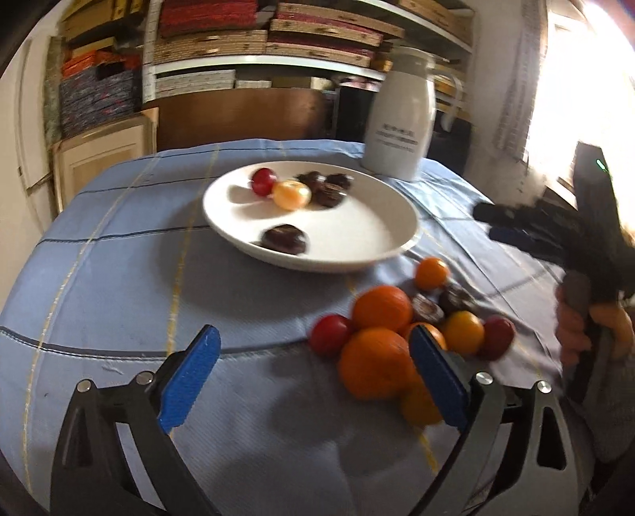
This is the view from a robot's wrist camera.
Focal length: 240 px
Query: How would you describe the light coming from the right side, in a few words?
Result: Very bright and overexposed
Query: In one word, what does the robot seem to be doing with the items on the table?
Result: Sorting
Query: Which one is closer up, the white jug at x=399, y=119 or the pale orange fruit at x=292, y=195? Answer in a sentence.
Result: That would be the pale orange fruit.
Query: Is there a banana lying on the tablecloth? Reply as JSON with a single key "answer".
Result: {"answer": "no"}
Query: How much depth separates the surface at x=146, y=436 from the surface at x=159, y=329? Answer in a sentence.
Result: The surface at x=159, y=329 sits 12.0cm further back.
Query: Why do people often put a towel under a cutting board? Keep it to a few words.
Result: To stop it slipping
